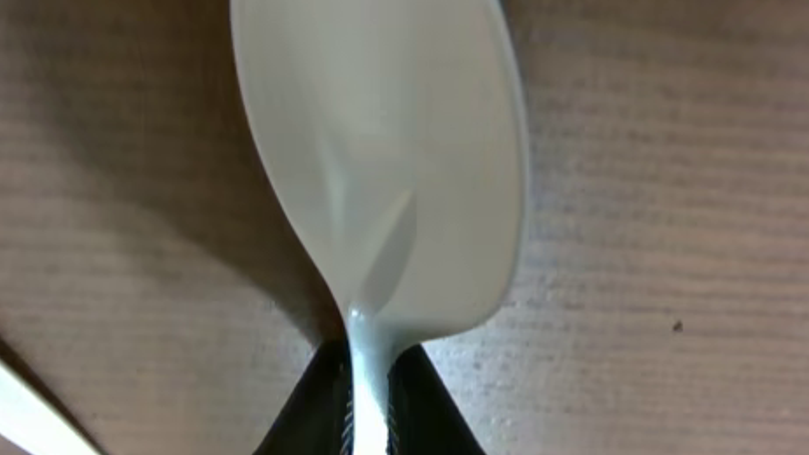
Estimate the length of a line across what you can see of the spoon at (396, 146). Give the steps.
Real span ≈ 3.3 cm
Opposite edges: (271, 182), (522, 110)
Span in the image = √((522 − 271)² + (182 − 110)²) = 261 px
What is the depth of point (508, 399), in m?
0.110
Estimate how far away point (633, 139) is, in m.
0.078
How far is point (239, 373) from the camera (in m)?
0.103
